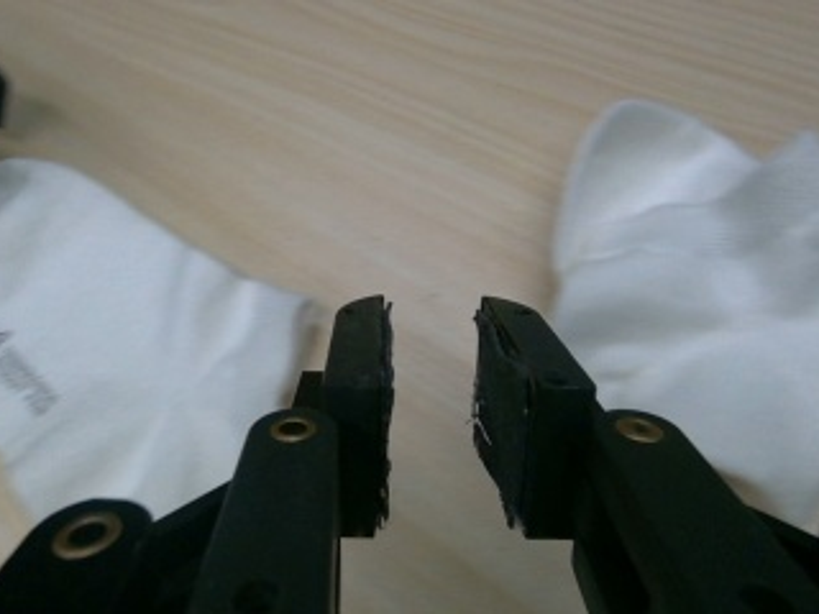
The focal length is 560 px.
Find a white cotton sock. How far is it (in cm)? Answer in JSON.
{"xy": [103, 349], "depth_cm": 16.6}
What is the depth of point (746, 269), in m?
0.140
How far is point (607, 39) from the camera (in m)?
0.208
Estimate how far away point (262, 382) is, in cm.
14.9
